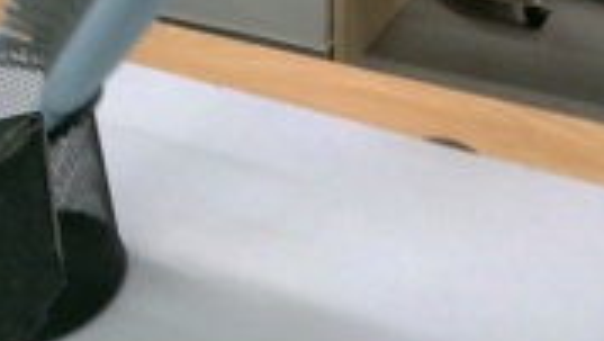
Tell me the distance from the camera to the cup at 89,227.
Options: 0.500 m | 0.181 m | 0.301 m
0.301 m
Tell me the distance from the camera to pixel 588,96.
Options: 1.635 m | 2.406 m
1.635 m
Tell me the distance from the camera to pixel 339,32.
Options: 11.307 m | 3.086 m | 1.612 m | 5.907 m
1.612 m
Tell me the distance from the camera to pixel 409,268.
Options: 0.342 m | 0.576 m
0.342 m
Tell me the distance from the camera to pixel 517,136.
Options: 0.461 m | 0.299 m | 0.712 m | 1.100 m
0.461 m
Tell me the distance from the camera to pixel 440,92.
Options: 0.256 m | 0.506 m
0.506 m
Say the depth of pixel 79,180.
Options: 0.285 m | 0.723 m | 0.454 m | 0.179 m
0.285 m
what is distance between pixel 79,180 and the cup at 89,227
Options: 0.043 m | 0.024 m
0.024 m
